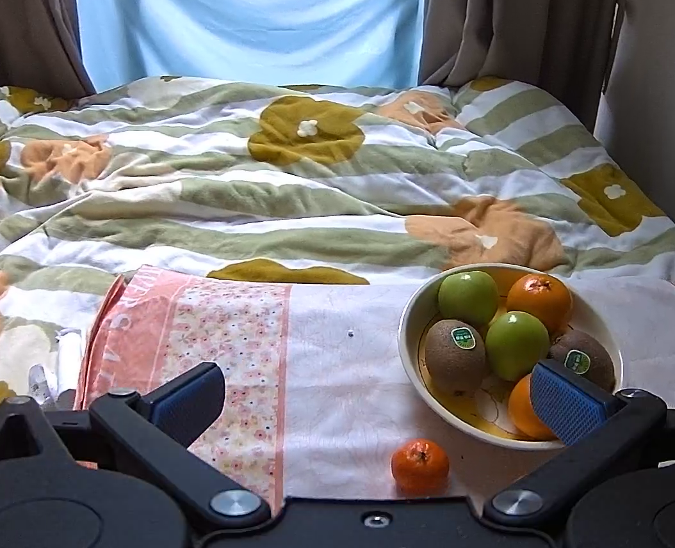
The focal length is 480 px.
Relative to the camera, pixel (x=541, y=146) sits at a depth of 1.077 m.
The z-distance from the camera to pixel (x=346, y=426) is 0.356 m.
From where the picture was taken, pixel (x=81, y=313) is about 0.691 m away.
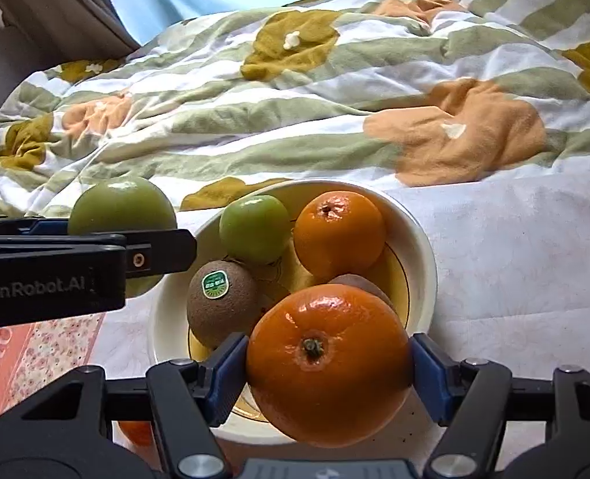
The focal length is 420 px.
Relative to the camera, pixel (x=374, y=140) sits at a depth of 0.639 m.
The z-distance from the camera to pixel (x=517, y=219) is 0.287 m.
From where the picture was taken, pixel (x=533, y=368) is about 0.219 m away.
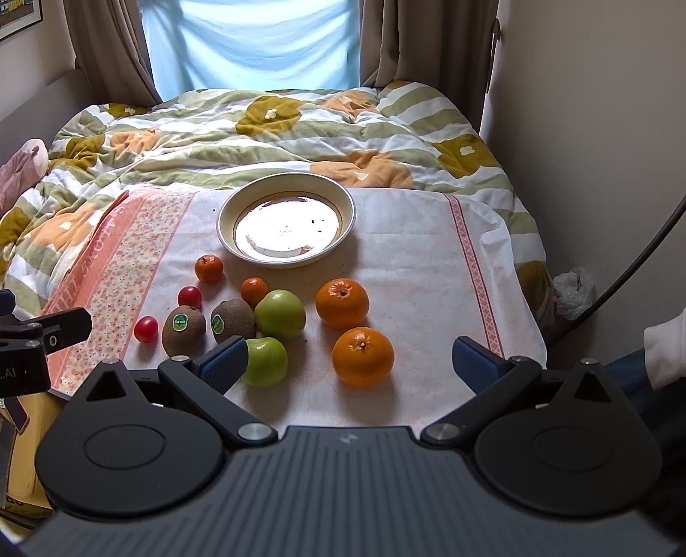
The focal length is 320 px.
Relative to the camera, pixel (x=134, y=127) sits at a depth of 1.075 m.
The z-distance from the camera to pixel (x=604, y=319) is 0.637 m.
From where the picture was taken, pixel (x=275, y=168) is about 0.871 m away.
